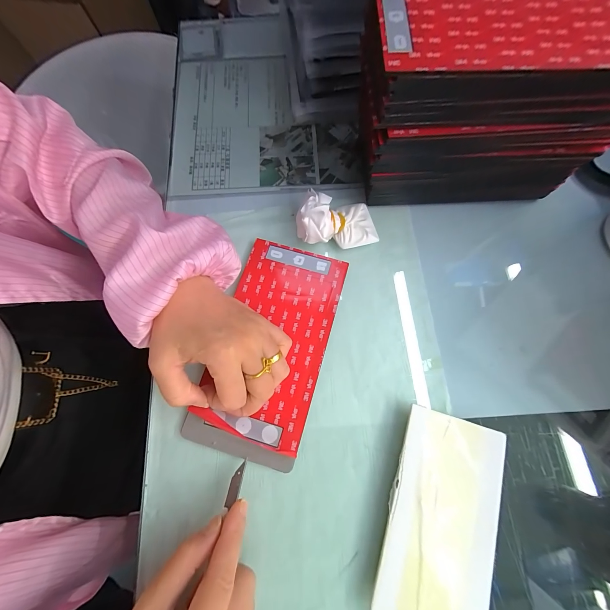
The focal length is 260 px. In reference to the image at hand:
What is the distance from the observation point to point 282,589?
7.95 inches

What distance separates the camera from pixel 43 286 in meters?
0.223

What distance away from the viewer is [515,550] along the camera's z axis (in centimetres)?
20.5

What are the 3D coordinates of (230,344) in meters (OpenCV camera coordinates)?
(-0.055, 0.029, 0.191)

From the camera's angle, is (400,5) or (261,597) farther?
(261,597)

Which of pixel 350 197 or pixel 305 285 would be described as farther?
pixel 350 197

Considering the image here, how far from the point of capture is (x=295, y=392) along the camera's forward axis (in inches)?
9.19

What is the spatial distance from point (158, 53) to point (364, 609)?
1059 mm

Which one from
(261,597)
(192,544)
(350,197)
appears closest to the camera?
(192,544)

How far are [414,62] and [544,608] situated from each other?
1333 millimetres

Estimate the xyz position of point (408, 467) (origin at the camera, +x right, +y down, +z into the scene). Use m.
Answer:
(0.083, 0.131, 0.211)

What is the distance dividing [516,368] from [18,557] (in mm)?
514

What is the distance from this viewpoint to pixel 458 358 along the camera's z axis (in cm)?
35.6

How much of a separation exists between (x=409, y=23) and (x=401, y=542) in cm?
36.8

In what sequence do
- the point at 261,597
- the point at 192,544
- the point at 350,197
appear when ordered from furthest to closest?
the point at 350,197 → the point at 261,597 → the point at 192,544

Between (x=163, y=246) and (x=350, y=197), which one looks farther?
(x=350, y=197)

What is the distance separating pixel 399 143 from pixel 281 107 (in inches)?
7.98

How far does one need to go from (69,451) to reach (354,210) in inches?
18.69

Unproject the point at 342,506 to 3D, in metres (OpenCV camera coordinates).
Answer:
(0.031, 0.168, 0.217)

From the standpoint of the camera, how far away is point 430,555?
0.196 meters

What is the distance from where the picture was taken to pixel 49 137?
24.0 cm

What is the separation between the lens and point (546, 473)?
0.220 meters

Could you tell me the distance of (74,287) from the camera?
255 millimetres
